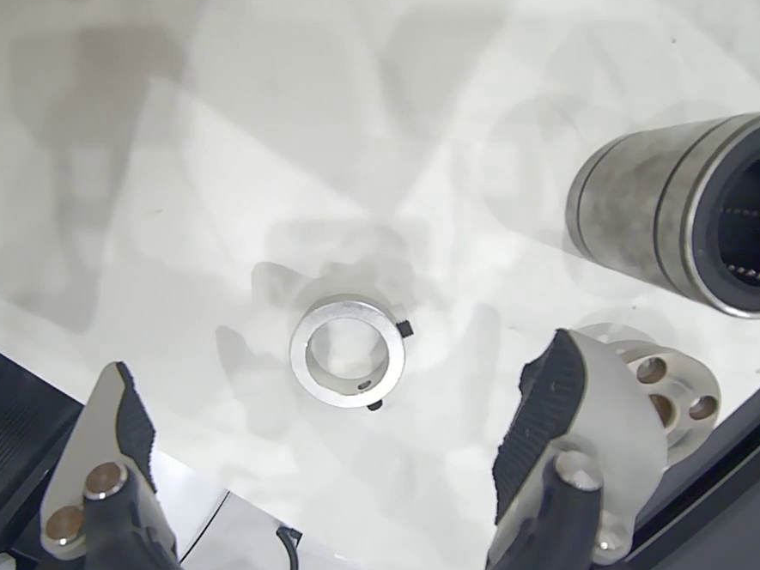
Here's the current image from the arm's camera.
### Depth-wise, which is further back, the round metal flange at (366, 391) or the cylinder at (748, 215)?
the round metal flange

